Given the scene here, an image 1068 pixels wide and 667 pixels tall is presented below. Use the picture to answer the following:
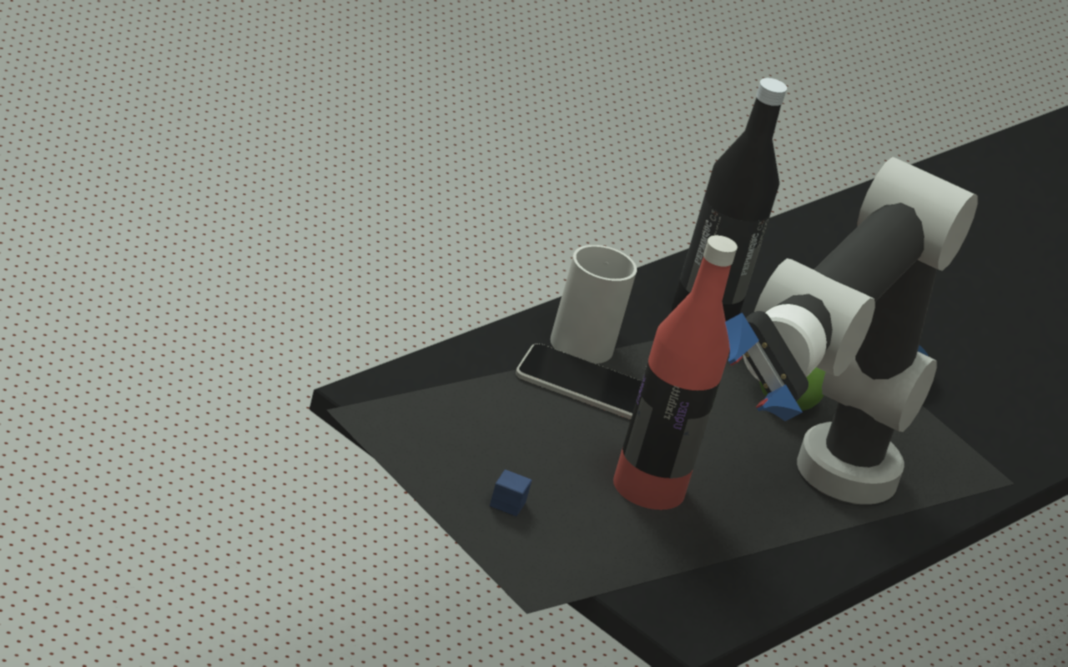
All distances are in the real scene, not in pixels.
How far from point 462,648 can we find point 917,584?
2.306 feet

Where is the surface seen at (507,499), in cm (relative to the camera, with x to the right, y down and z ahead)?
(-2.6, 16.7, 346.8)

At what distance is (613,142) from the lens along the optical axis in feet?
18.087

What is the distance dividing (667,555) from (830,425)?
0.283m

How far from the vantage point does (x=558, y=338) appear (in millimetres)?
3753

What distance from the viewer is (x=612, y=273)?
12.351ft

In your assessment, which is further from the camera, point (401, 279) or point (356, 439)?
point (401, 279)

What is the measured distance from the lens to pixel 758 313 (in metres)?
3.217

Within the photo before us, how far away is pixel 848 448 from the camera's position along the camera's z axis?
3.626m

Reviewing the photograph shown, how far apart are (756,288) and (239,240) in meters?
1.234

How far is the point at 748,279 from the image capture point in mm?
3847

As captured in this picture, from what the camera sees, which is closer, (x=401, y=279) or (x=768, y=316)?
(x=768, y=316)

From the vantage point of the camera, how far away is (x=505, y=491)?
3.464 metres

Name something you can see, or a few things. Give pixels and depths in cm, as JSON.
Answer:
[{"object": "cube", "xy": [511, 493], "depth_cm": 346.3}]

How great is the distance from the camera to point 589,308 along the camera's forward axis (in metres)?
3.715

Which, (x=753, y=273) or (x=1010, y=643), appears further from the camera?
(x=1010, y=643)

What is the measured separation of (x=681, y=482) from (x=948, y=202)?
0.406 m

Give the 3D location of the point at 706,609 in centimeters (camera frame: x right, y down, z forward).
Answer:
(17.1, 27.3, 341.6)
